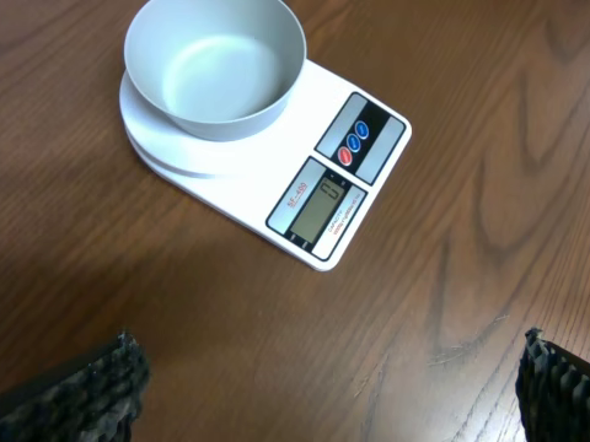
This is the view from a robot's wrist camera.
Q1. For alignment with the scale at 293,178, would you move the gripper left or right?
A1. Left

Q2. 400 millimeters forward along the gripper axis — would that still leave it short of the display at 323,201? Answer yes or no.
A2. No

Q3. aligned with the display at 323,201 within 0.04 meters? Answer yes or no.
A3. No

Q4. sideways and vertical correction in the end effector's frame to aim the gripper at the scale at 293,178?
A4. 33 millimeters left, 36 millimeters down

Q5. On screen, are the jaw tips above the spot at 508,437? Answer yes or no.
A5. Yes

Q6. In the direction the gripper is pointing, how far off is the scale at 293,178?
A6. About 224 millimeters

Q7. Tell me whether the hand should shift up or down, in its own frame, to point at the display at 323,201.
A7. Down

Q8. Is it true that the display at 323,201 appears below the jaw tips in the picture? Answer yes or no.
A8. No

